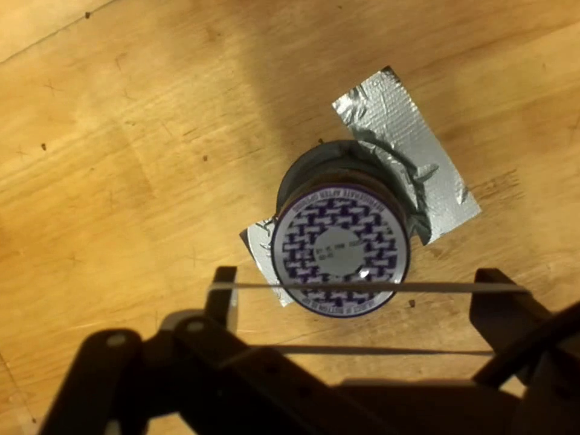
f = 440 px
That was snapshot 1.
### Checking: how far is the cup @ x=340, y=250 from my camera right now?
Roughly 21.1 cm.

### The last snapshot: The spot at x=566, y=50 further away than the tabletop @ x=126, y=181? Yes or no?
no

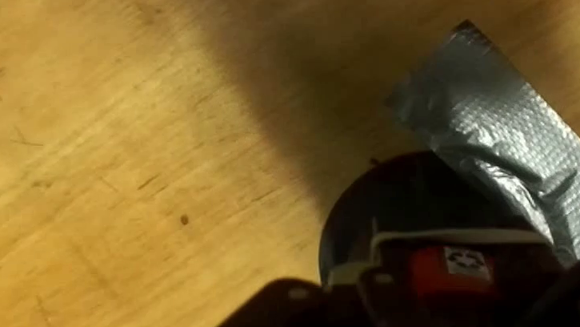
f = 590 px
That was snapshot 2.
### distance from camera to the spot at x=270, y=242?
Estimated at 27.8 cm.

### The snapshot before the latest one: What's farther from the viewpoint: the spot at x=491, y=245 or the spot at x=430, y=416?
The spot at x=491, y=245 is more distant.

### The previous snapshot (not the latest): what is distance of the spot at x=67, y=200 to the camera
Approximately 37.5 cm.

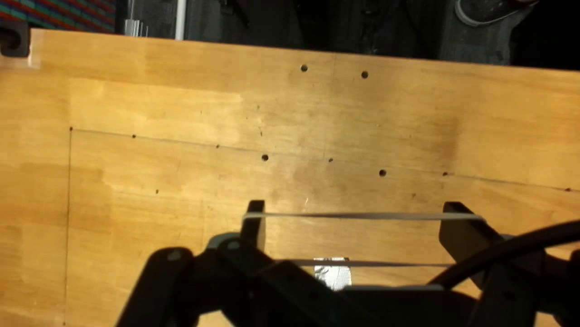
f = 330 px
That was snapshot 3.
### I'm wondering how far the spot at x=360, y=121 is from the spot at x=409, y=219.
My estimate is 14.6 cm.

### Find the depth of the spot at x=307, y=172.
45.6 cm, roughly.

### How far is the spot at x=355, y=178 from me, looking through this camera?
Roughly 44.8 cm.

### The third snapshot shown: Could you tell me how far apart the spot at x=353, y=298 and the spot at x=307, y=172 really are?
I get 36.5 cm.

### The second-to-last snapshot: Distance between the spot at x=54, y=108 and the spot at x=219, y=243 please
Straight line: 9.5 cm.

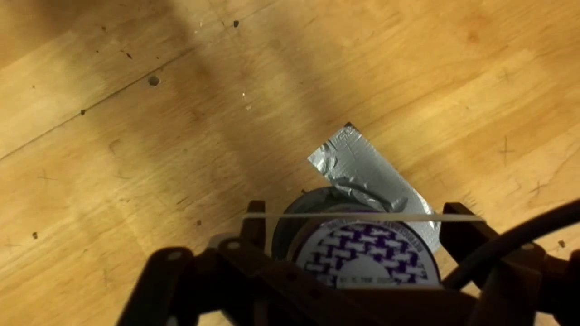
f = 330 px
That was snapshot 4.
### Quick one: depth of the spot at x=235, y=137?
Around 29.1 cm.

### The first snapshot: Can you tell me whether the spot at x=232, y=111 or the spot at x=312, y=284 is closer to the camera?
It looks like the spot at x=312, y=284 is nearer.

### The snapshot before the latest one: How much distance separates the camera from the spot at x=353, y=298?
About 9.2 cm.

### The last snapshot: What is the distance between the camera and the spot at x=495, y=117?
Around 28.4 cm.

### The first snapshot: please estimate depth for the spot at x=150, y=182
Maybe 36.2 cm.

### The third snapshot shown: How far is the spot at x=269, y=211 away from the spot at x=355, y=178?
They're about 12.6 cm apart.

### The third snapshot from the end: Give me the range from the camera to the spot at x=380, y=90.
Close to 25.0 cm.

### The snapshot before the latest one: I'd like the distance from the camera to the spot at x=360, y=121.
The camera is 44.3 cm from the spot at x=360, y=121.

